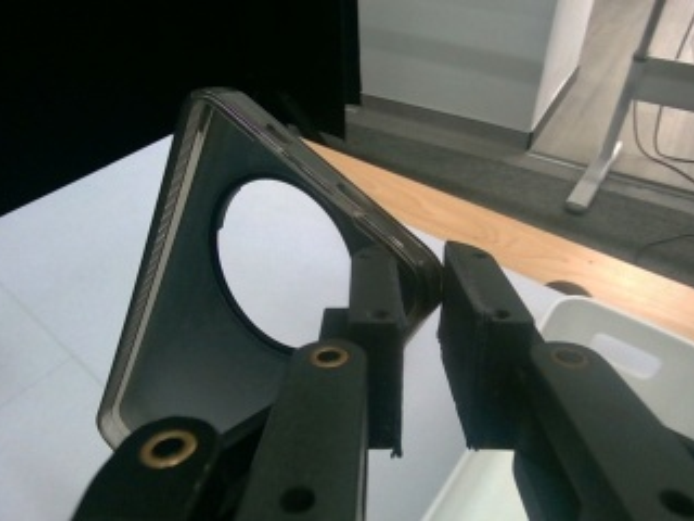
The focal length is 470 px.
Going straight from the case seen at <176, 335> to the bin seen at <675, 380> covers 0.271 m.
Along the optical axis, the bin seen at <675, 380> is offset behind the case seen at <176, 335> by 0.098 m.
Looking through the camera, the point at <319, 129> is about 1.671 m away.
